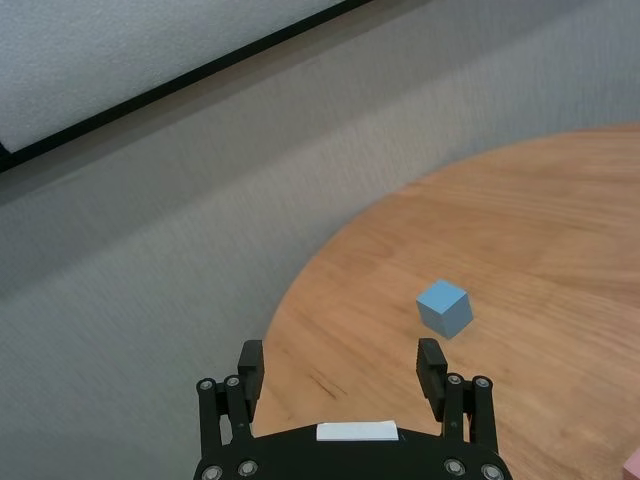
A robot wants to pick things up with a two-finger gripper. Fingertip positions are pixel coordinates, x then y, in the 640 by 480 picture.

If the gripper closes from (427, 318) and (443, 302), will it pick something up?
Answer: No

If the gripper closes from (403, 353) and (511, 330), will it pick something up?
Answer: No

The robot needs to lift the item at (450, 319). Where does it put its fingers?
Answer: [[410, 328], [483, 301]]

